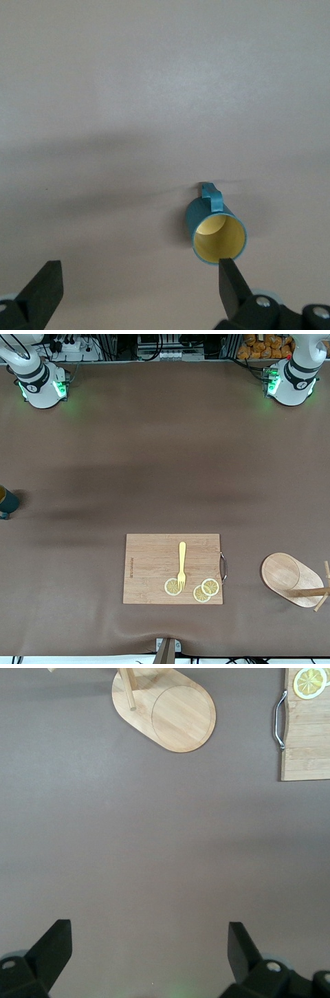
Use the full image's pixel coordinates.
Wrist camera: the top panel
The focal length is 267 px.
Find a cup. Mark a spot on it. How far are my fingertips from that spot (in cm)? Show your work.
Where the fingertips would meet: pixel (142, 262), depth ≈ 16.4 cm
Cup: pixel (217, 232), depth ≈ 47.5 cm
Ahead = object depth − fingertip depth = 47.5 − 16.4 = 31.1 cm
Right of the fingertips ≈ 11.3 cm
Down from the fingertips ≈ 5.9 cm
Straight-line distance = √(ahead² + right² + down²) = √(31.1² + 11.3² + 5.9²) = 33.6 cm
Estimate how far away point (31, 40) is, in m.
0.414
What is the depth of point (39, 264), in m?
0.491
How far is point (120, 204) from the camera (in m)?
0.471
